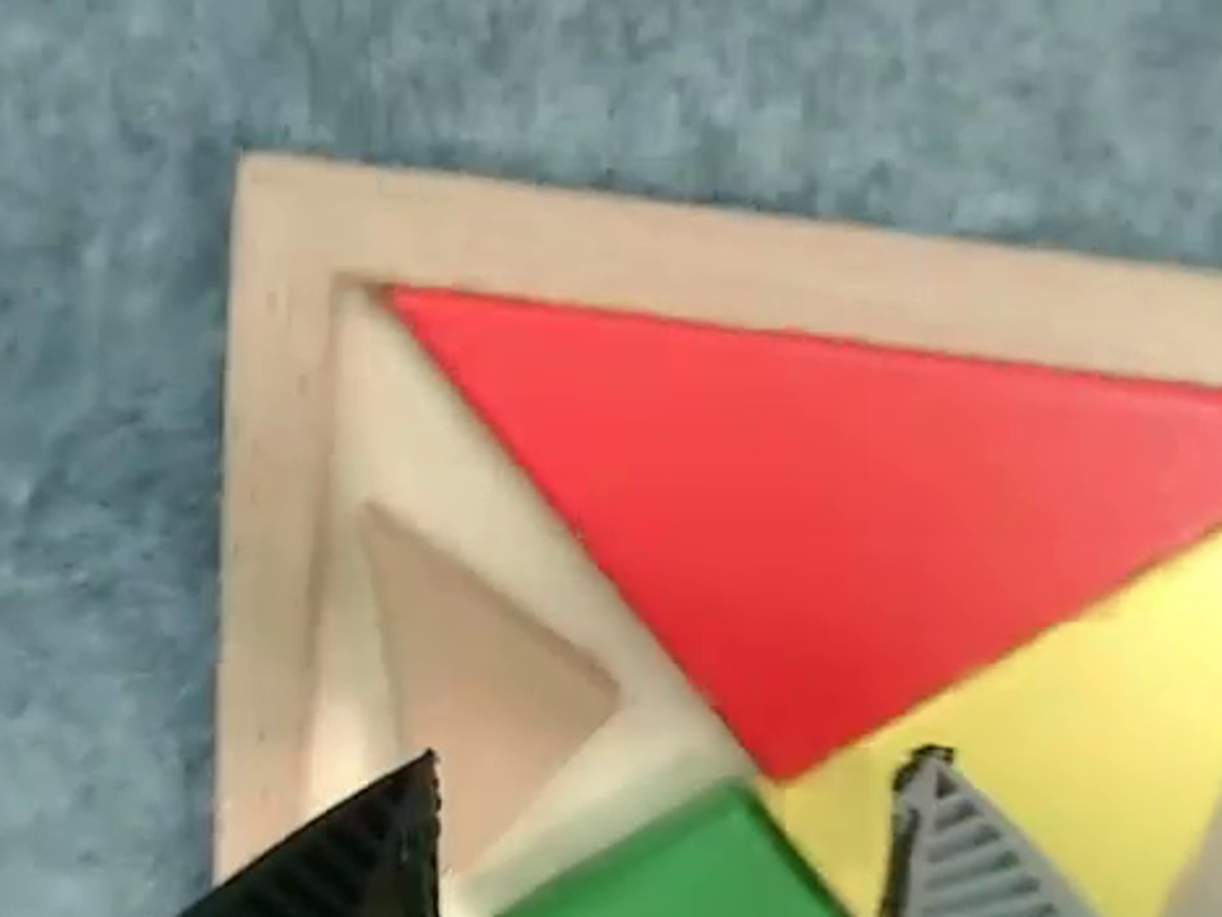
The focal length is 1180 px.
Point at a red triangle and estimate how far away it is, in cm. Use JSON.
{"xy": [836, 529], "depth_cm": 11.8}
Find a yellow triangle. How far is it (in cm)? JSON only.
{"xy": [1084, 740], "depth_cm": 12.7}
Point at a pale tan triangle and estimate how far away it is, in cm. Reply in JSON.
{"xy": [481, 677], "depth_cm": 13.2}
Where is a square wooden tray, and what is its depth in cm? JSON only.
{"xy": [278, 518], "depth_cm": 12.1}
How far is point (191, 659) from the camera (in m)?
0.138
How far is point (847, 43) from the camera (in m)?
0.108
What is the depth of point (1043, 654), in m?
0.123
